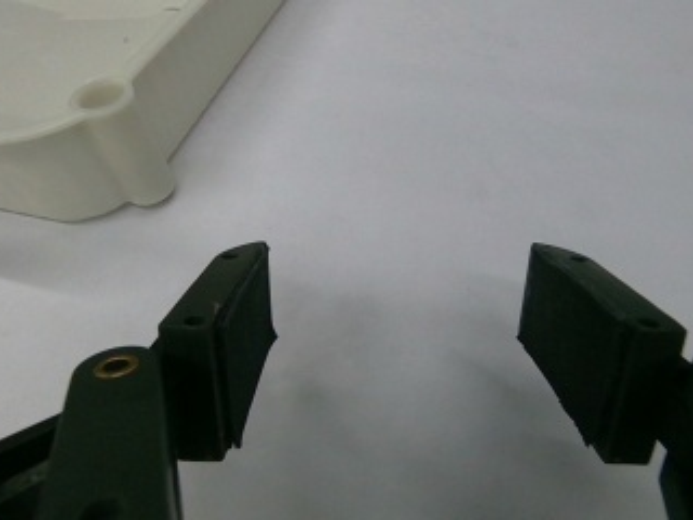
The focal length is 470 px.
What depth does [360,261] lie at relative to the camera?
137mm

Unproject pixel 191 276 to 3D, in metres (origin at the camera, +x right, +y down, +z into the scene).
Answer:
(-0.045, 0.005, 0.137)

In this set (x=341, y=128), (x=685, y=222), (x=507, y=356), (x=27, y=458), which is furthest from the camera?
(x=341, y=128)

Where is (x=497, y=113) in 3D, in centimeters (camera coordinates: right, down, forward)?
(5.6, -5.4, 17.3)

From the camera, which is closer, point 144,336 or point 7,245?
point 144,336

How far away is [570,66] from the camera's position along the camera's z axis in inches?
7.41

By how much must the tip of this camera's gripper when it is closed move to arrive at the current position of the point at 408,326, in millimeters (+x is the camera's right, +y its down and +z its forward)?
(5, 11, 12)

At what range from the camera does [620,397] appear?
67 millimetres

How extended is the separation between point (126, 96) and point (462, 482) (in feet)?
0.42

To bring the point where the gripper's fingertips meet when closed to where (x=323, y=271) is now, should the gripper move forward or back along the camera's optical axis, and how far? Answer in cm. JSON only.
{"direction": "forward", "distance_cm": 2.4}

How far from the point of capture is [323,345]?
122 millimetres

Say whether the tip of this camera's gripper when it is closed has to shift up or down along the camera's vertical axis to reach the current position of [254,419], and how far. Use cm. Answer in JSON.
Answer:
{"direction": "down", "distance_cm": 3.1}

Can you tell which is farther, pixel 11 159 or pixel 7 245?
pixel 7 245

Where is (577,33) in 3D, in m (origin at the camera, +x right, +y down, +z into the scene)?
(0.101, -0.099, 0.202)

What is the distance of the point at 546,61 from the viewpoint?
0.19 meters

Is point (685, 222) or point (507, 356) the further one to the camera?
point (685, 222)

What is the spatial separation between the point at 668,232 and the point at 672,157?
0.04 m

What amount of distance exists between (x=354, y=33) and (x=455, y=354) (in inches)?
6.17

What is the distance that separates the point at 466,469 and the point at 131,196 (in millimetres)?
123

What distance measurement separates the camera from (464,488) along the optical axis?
10.1cm

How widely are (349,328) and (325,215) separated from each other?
0.04 m

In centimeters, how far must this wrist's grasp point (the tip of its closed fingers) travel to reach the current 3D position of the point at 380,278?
2.1

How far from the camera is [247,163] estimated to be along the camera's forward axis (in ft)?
0.54

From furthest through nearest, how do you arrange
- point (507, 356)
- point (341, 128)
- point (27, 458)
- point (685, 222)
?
point (341, 128), point (685, 222), point (507, 356), point (27, 458)

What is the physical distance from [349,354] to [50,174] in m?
0.10

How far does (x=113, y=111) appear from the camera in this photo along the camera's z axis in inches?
4.86

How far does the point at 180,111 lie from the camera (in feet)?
0.53
